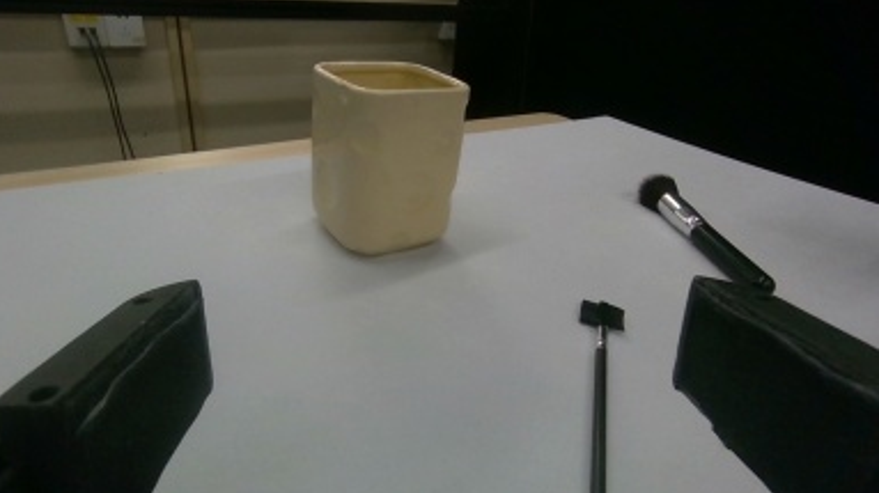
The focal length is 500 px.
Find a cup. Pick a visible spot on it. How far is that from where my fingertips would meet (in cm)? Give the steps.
Where the fingertips would meet: pixel (435, 299), depth ≈ 11.4 cm
Cup: pixel (386, 111), depth ≈ 27.5 cm
Ahead = object depth − fingertip depth = 27.5 − 11.4 = 16.1 cm
Right of the fingertips ≈ -1.3 cm
Down from the fingertips ≈ -9.3 cm
Total distance = √(ahead² + right² + down²) = √(16.1² + (-1.3)² + (-9.3)²) = 18.6 cm
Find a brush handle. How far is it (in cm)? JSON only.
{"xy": [735, 264], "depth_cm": 34.3}
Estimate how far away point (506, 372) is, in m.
0.251
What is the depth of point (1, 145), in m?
1.193
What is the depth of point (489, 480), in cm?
19.8
